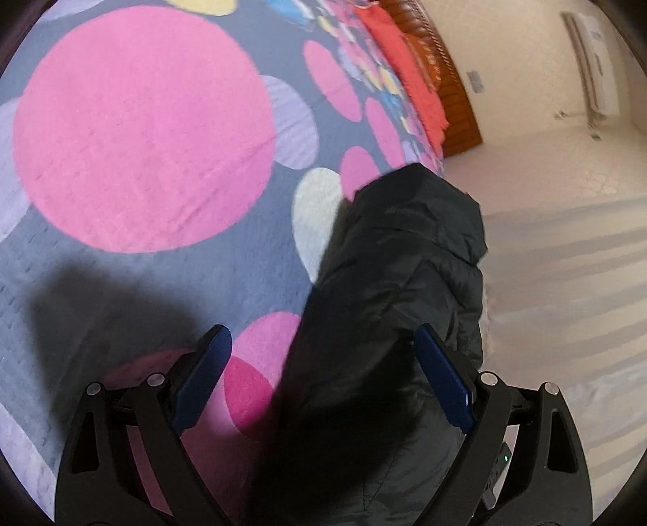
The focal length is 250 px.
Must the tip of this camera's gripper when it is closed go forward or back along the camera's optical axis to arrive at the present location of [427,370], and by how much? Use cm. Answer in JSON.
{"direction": "back", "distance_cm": 3.6}

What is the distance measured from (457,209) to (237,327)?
0.181 m

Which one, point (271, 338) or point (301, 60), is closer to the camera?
point (271, 338)

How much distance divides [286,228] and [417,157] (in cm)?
58.3

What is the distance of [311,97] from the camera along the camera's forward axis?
0.703 feet

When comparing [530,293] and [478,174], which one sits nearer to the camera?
[530,293]

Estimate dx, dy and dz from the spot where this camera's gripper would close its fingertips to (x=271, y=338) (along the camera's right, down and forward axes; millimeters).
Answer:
(-30, 9, 8)

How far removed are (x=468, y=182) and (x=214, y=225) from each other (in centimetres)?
156.1

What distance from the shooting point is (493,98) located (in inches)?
46.28

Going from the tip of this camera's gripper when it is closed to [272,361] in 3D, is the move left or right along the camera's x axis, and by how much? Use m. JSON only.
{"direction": "left", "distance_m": 0.029}

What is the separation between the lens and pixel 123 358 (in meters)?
0.070

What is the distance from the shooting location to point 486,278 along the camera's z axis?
2.669 ft

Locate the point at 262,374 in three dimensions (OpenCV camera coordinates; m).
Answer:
(-0.034, 0.063, 0.128)

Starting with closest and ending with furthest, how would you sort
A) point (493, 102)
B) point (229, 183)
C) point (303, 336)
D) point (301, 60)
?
1. point (229, 183)
2. point (303, 336)
3. point (301, 60)
4. point (493, 102)

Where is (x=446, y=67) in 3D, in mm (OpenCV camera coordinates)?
(801, -1271, 1115)

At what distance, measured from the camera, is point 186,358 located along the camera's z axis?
0.255ft

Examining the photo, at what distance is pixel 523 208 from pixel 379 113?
0.998 metres

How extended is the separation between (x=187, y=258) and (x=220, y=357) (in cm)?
4.7

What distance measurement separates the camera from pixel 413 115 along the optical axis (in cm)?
88.5

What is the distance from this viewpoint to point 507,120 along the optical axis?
4.059ft

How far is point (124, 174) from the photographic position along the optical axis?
0.077 metres

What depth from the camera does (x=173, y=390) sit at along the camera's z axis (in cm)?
6.1

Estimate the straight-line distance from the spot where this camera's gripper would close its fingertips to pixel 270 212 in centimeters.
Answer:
7.7

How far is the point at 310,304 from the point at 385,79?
72.9 centimetres

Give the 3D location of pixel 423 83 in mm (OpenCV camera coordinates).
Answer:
(519, -930, 978)

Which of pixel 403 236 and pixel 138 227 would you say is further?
pixel 403 236

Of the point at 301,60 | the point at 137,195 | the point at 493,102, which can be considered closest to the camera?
the point at 137,195
